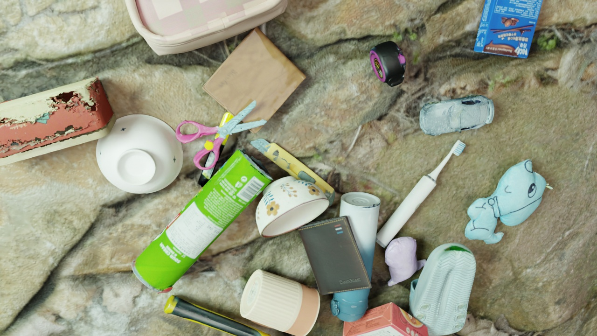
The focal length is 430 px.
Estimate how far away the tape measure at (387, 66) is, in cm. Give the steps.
Opposite edges: (390, 41), (390, 86)
Actual size: about 6.6 cm
Apparent size = 86 - 41 = 45 px
Distance from the camera = focal length * actual size / apparent size = 430 * 6.6 / 45 = 63.1 cm
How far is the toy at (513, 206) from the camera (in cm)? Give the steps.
Opposite edges: (469, 239), (539, 173)
Actual size: about 17.0 cm
Apparent size = sqrt((539 - 469)^2 + (239 - 173)^2) = 96 px
Distance from the camera = focal length * actual size / apparent size = 430 * 17.0 / 96 = 76.1 cm
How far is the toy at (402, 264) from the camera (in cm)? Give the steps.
Opposite edges: (402, 236), (402, 281)
Actual size: about 7.8 cm
Apparent size = 281 - 236 = 45 px
Distance from the camera = focal length * actual size / apparent size = 430 * 7.8 / 45 = 74.5 cm
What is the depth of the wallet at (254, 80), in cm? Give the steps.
Opposite edges: (281, 51), (227, 111)
Actual size: about 11.3 cm
Apparent size = sqrt((281 - 227)^2 + (111 - 51)^2) = 81 px
Distance from the camera = focal length * actual size / apparent size = 430 * 11.3 / 81 = 60.0 cm
